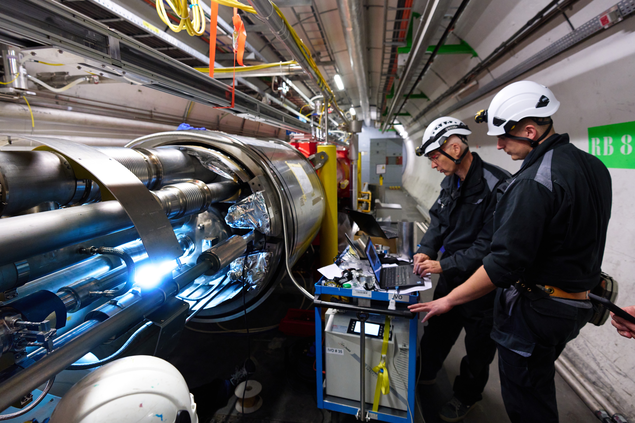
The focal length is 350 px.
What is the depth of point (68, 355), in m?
0.898
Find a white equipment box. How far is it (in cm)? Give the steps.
Position in the image: (350, 358)
Opposite edges: (327, 320), (407, 396)
Span in the image = √((407 − 327)² + (396 − 320)²) = 110 px
Actual span ≈ 52.8 cm
Depth = focal length × actual span ÷ span in the image = 350 × 52.8 ÷ 110 = 168.0 cm
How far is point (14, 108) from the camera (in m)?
2.108
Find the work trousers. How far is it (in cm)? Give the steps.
Position in the image: (474, 344)
Opposite edges: (441, 274), (464, 403)
Span in the image = √((464 − 441)² + (403 − 274)²) = 131 px
Actual span ≈ 67.7 cm
Depth = focal length × actual span ÷ span in the image = 350 × 67.7 ÷ 131 = 180.9 cm
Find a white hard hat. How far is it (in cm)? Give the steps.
Position in the image: (517, 106)
Opposite edges: (476, 122), (553, 93)
Span in the image = √((553 − 476)² + (122 − 93)²) = 82 px
Actual span ≈ 33.6 cm
Depth = focal length × actual span ÷ span in the image = 350 × 33.6 ÷ 82 = 143.4 cm
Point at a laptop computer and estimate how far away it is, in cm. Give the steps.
Position in the image: (392, 272)
Opposite edges: (364, 252), (421, 285)
Span in the image = √((421 − 364)² + (285 − 252)²) = 66 px
Actual span ≈ 32.6 cm
Depth = focal length × actual span ÷ span in the image = 350 × 32.6 ÷ 66 = 172.9 cm
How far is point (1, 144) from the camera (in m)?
1.002
